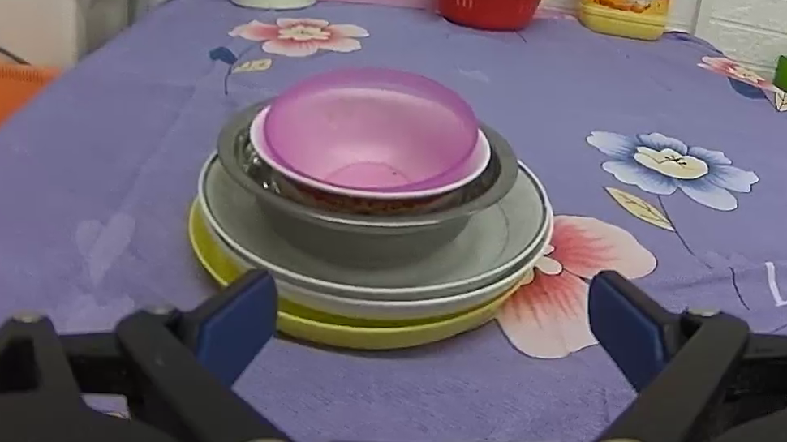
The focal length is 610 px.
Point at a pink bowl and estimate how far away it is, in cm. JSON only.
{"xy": [371, 132], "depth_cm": 31.4}
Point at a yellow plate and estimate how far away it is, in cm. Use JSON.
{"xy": [380, 328], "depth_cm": 23.4}
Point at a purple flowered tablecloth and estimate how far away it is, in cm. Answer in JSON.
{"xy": [673, 97], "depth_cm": 63.7}
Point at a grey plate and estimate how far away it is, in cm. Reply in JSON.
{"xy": [510, 233], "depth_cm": 27.9}
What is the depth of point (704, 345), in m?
0.086
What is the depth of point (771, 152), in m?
0.516
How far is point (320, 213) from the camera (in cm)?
22.9
